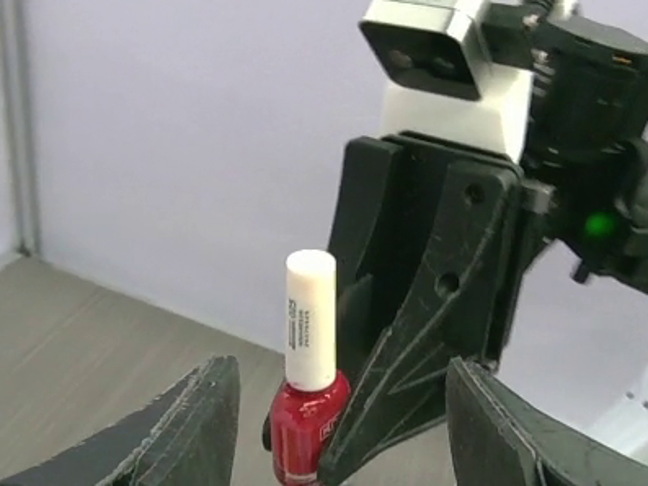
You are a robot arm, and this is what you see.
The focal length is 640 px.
How far is it from the bottle located at <310, 400> over to the white cap located at <310, 356>, in metres? No need to be exact.
About 0.02 metres.

